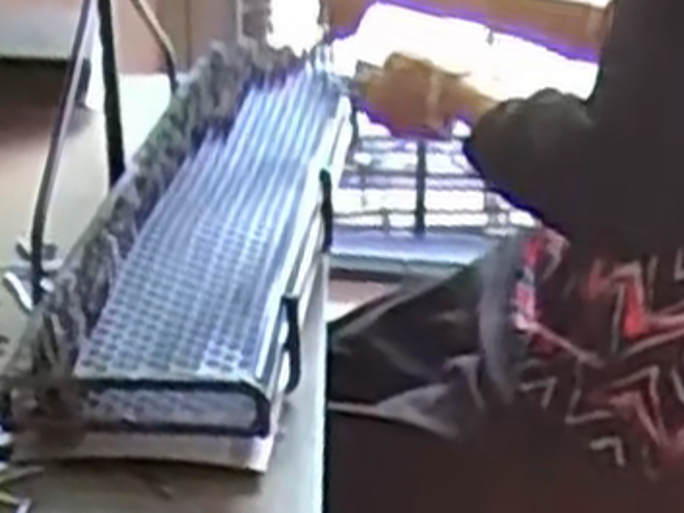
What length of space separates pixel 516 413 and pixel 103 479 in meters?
0.290

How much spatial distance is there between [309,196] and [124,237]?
236 millimetres

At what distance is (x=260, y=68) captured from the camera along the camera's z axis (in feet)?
4.354

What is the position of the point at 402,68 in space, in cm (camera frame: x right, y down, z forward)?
(4.9, -15.2, 119.2)

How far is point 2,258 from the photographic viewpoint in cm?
112.6

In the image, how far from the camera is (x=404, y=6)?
1.266m

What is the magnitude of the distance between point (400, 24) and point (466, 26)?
59 mm

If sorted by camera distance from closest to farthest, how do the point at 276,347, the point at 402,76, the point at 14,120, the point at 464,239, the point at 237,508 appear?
the point at 237,508 → the point at 276,347 → the point at 402,76 → the point at 14,120 → the point at 464,239

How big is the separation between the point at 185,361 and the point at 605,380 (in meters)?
0.272

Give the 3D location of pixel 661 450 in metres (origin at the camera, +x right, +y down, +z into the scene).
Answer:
(0.202, 0.122, 0.941)

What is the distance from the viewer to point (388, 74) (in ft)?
4.051

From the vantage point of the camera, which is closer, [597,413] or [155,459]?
[155,459]

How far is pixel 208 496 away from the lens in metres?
0.806

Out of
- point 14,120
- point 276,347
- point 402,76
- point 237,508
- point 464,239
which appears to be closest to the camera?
point 237,508

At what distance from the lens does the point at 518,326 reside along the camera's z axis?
1040mm

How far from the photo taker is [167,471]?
0.822 meters

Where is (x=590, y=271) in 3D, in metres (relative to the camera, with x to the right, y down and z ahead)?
(0.158, 0.010, 0.947)

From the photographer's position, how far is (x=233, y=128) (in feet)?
3.899

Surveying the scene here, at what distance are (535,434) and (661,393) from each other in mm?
92

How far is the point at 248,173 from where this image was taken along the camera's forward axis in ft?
3.722

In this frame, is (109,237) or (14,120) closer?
(109,237)

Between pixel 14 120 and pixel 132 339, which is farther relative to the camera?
pixel 14 120

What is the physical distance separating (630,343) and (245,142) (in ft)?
1.244
